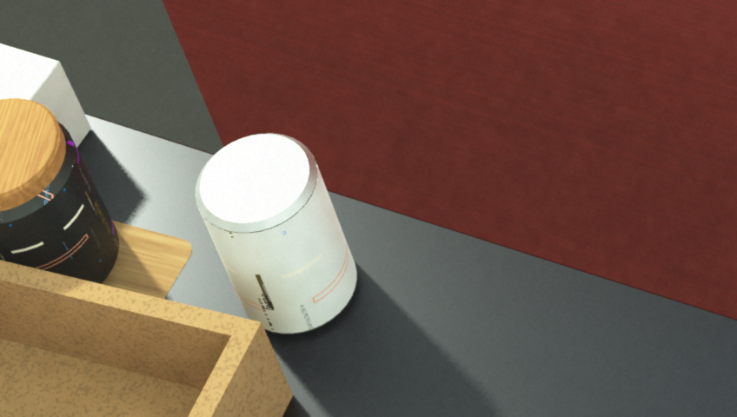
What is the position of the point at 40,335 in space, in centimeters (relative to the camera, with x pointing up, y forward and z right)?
(-7.8, 160.3, -20.2)

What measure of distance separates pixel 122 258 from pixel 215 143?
1.170 m

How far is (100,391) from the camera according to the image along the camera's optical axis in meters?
1.587

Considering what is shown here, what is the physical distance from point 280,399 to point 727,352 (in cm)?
26.4

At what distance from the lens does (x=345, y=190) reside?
7.662ft

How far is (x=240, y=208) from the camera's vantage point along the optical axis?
1.510 meters

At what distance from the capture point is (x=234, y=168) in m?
1.530

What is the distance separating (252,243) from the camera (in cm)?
151.0

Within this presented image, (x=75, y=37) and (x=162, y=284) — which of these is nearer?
(x=162, y=284)

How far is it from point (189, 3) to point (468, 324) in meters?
0.734

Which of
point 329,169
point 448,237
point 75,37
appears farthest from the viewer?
point 75,37

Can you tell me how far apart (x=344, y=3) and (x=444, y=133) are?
15.3cm

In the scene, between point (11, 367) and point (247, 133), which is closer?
point (11, 367)

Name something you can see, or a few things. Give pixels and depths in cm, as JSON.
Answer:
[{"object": "can", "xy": [276, 233], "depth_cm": 150.6}]

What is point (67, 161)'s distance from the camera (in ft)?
5.175

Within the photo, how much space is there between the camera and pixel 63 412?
1.583 m

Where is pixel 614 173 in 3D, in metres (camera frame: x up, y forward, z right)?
(0.028, 2.084, 0.196)

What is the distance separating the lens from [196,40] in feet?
7.416
